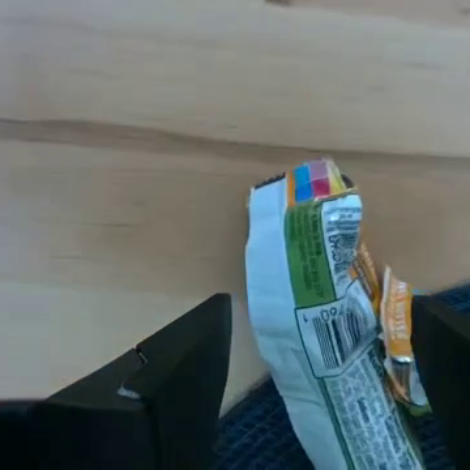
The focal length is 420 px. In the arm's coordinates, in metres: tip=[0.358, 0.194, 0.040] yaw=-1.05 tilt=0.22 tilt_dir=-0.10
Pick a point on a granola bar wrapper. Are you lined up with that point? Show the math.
Granola bar wrapper: at (319, 313)
Where the gripper would land: (322, 312)
Error right in the image ≈ -0.001 m
Error up in the image ≈ 0.000 m
Image right, in the arm's axes = (cos(yaw), sin(yaw)) = (cos(-1.05), sin(-1.05)) = (0.498, -0.867)
Image up, in the arm's axes = (-sin(yaw), cos(yaw)) = (0.867, 0.498)
Move = error right × image right + error up × image up = -0.001 × (0.498, -0.867) + 0.000 × (0.867, 0.498) = (0.000, 0.001) m
Goal = tip + move = (0.358, 0.194) + (0.000, 0.001) = (0.358, 0.195) m
Length of the move = √(0.000² + 0.001²) = 0.001 m
Lined up (within 0.02 m)? 0.001 < 0.02, so yes
